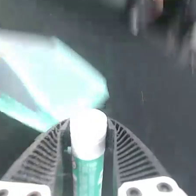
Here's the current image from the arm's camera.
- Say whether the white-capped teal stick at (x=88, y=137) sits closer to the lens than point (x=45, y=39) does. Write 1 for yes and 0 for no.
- 1
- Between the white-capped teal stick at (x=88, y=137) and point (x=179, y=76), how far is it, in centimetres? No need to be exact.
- 37 centimetres
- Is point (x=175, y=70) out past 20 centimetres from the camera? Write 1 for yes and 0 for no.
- 1
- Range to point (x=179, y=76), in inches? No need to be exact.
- 17 inches
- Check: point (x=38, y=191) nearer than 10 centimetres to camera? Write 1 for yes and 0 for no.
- 1
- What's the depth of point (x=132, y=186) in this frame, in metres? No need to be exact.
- 0.08 metres
